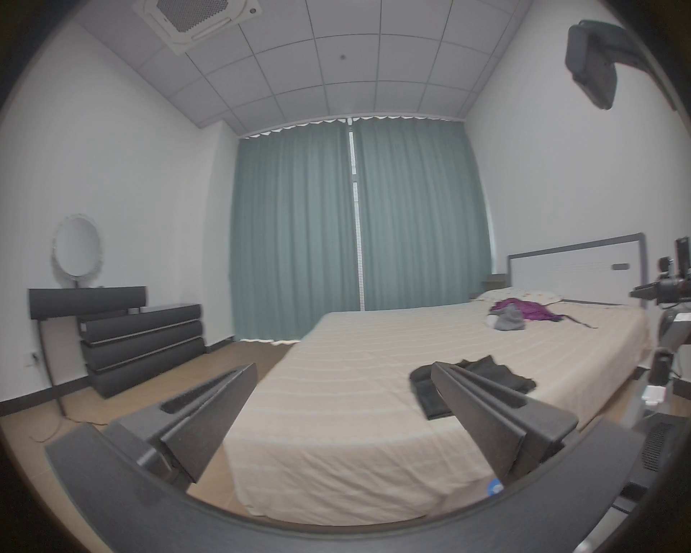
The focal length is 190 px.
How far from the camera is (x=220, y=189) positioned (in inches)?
75.70

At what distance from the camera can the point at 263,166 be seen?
7.034 ft

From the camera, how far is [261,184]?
2143 mm

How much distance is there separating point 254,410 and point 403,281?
6.194 ft

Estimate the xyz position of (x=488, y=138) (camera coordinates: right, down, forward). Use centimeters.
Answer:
(173.0, -167.3, 157.4)

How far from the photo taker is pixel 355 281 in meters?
2.058

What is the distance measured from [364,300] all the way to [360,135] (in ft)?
6.762

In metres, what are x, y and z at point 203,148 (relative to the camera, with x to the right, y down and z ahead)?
(-1.782, -1.616, 1.722)

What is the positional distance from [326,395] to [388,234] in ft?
6.068

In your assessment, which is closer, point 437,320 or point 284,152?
point 437,320

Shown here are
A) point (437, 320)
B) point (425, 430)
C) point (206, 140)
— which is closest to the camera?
point (425, 430)

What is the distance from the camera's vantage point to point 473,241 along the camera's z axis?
1.967 m

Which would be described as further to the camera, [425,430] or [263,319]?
[263,319]

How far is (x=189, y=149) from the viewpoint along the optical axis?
1655mm

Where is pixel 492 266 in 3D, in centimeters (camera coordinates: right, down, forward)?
(183.0, -12.0, 194.7)

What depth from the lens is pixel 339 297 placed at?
2072 mm

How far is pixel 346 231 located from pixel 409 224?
2.362 ft

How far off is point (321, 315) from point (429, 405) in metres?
1.811

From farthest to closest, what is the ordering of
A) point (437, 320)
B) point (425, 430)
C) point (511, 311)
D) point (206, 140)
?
point (206, 140) → point (437, 320) → point (511, 311) → point (425, 430)

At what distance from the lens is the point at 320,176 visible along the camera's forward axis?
2.087 m

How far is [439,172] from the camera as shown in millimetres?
1980

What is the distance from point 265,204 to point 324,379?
2.218 metres

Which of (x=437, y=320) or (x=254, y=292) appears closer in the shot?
(x=437, y=320)
